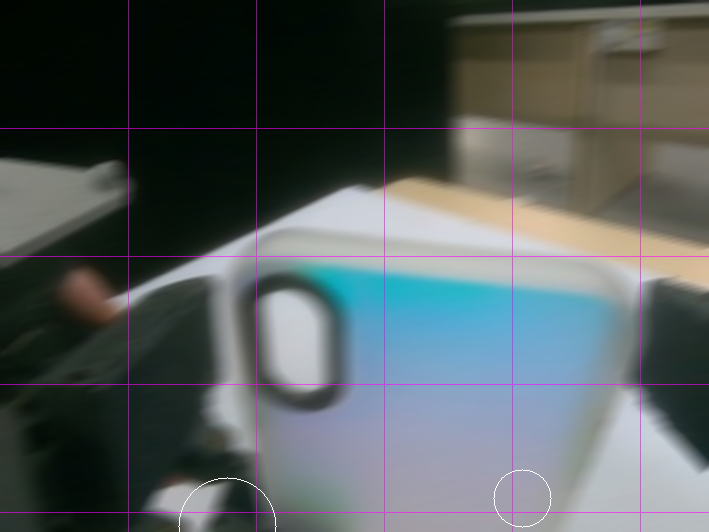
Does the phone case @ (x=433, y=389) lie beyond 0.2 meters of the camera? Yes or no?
No
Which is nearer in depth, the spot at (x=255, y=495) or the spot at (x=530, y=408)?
That's the spot at (x=530, y=408).
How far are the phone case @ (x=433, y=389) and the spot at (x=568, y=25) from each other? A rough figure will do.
approx 1.73 meters
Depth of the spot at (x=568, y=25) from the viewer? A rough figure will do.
Maybe 1.48 meters.
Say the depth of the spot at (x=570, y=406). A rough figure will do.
It's roughly 0.08 meters from the lens.
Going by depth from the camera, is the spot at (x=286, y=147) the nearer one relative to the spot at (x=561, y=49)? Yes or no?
Yes
